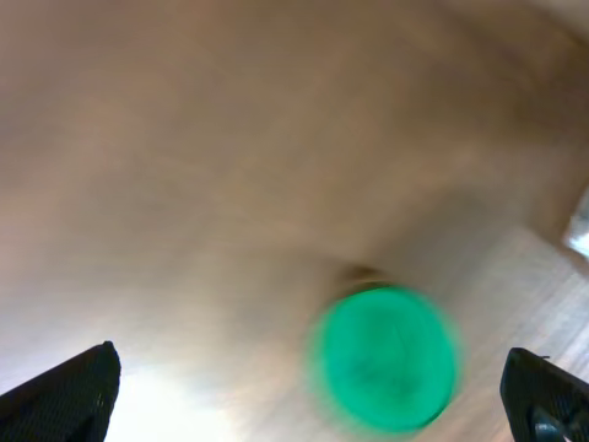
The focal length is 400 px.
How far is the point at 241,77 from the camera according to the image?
0.908 feet

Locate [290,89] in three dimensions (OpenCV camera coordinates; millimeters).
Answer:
(-3, -90, 272)

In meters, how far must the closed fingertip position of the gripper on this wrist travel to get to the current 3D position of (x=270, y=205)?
0.181

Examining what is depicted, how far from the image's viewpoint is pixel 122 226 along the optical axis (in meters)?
0.280

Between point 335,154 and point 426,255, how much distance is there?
0.090m

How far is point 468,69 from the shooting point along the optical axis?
259mm

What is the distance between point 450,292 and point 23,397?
23.6 centimetres

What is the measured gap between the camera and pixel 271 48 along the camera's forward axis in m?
0.275

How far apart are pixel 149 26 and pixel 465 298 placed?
0.288m

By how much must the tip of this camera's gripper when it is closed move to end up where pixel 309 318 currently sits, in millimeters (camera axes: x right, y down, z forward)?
(7, 30, 167)

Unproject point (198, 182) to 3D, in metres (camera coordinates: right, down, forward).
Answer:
(-0.066, -0.027, 0.276)

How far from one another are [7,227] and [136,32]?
6.58 inches

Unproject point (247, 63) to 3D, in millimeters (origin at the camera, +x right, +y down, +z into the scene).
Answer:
(-32, -109, 277)

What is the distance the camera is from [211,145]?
0.907 ft

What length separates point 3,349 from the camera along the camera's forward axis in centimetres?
28.6

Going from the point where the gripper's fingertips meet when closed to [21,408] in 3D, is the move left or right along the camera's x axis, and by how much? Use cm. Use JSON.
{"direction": "left", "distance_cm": 4.8}

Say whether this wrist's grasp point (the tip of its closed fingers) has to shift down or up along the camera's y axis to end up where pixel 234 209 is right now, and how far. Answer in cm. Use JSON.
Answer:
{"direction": "up", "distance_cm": 4.2}

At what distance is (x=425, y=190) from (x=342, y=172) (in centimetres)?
5.5

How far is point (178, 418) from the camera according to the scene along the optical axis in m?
0.269

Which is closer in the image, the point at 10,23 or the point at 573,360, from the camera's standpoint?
the point at 573,360

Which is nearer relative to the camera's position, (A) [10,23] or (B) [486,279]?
(B) [486,279]

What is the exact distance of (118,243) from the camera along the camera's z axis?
28.0cm

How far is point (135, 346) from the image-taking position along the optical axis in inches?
10.82
